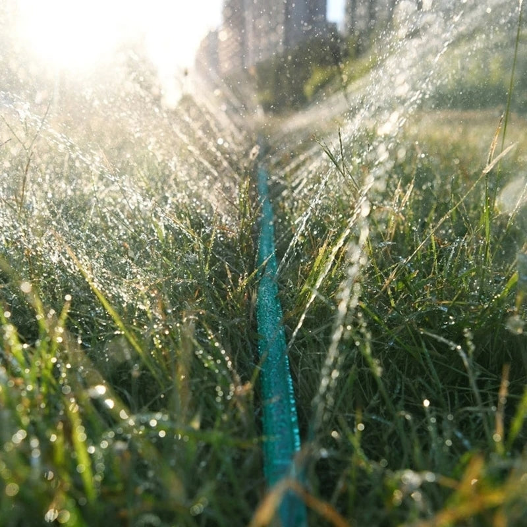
1. How far into the scene is the perforated irrigation hose near (275,372), counting from the camera? In inches, please. Roughly is fine.
about 44 in
